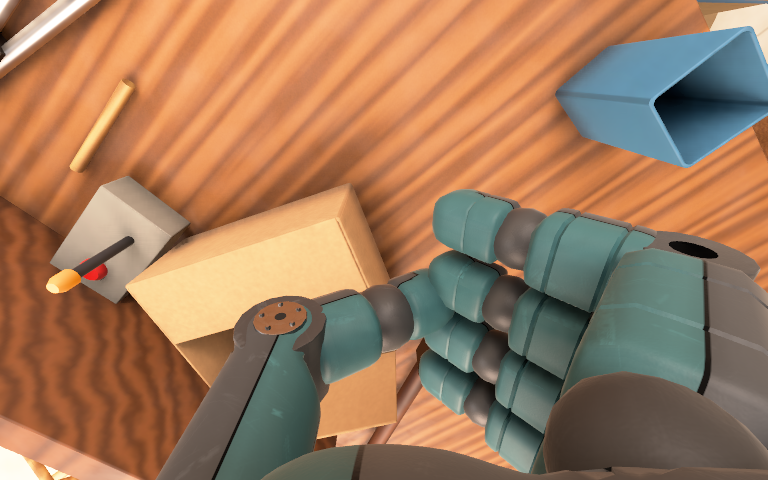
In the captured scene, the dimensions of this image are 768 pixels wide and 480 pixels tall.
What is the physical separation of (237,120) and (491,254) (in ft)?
1.03

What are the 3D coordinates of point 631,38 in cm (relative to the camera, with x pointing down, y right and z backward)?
(-18.4, 22.6, -29.5)

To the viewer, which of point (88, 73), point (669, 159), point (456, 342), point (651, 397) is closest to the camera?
point (651, 397)

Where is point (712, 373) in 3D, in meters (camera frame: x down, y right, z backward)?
(0.019, 0.046, -0.046)

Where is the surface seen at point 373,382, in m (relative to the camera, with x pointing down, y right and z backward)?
(0.136, -0.010, -0.310)

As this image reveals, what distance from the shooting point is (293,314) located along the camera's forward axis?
0.377ft

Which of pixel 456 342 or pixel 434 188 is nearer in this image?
pixel 456 342

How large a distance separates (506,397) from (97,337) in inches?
16.87

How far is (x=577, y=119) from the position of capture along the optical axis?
310mm

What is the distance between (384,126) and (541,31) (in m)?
0.16

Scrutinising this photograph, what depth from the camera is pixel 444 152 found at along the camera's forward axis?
1.126 ft

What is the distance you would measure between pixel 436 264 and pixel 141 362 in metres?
0.40

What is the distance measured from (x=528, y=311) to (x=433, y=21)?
0.29m

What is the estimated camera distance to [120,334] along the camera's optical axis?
1.221 feet

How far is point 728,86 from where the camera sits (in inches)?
8.69

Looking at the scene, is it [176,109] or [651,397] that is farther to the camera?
[176,109]

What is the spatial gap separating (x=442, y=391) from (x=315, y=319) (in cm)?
8.2

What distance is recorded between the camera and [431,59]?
305 millimetres

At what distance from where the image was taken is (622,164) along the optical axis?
0.35 m

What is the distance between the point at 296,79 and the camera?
314 millimetres

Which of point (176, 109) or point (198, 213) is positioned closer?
point (176, 109)

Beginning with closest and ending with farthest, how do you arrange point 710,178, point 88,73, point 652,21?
point 652,21, point 88,73, point 710,178

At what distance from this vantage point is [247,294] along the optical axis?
30.6 cm
